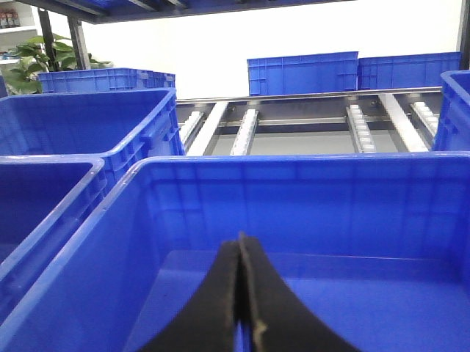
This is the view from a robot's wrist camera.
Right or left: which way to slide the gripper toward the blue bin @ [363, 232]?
right
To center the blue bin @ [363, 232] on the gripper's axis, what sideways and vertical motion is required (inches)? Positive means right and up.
[6.7, -7.2]
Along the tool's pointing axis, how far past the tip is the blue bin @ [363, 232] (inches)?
13.0
